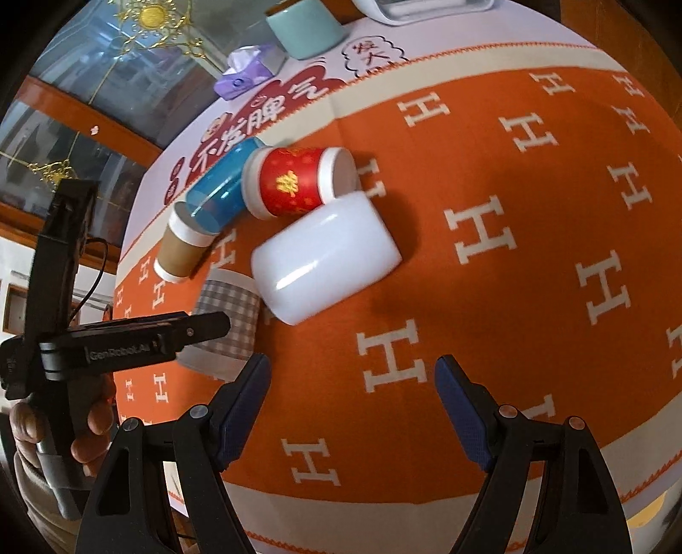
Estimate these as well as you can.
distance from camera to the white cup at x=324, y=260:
16.5 cm
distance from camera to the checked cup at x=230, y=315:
19.7 cm
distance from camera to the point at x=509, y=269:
16.3 cm
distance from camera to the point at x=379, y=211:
21.5 cm
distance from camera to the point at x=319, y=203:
19.6 cm
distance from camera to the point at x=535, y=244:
15.7 cm
